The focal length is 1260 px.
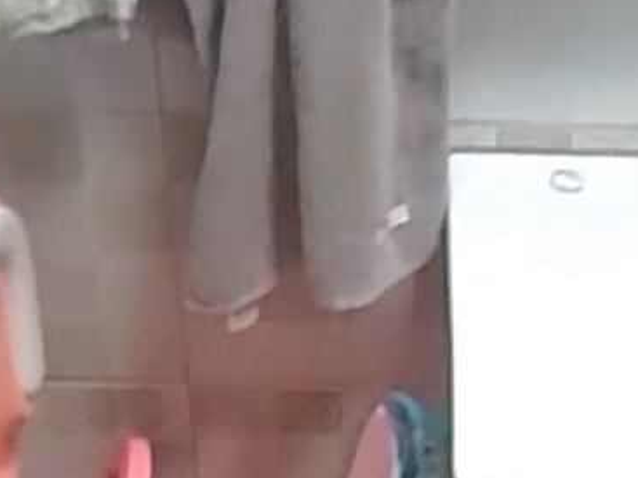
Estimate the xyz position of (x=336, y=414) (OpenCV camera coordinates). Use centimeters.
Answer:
(2.0, 19.0, 136.1)

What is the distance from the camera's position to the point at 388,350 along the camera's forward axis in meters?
1.26

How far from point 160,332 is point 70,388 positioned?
0.399 feet

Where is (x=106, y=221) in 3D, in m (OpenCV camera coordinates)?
(-0.204, -0.016, 1.269)

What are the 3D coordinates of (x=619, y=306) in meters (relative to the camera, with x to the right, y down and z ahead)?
(0.281, 0.063, 1.155)

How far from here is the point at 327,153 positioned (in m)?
1.05

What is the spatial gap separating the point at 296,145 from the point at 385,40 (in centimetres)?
13.6

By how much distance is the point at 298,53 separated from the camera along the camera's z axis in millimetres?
1047

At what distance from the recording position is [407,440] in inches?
40.64

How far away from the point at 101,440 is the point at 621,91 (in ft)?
2.08

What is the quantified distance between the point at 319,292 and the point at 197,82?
24.6cm

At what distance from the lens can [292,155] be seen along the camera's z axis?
1.09 m

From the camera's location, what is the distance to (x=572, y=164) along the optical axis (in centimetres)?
114.2

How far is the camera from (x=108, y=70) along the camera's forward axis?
3.545ft

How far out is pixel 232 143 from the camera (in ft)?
3.39

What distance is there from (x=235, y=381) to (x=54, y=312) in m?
0.21

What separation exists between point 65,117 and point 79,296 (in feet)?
0.93

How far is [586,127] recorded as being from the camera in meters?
1.14
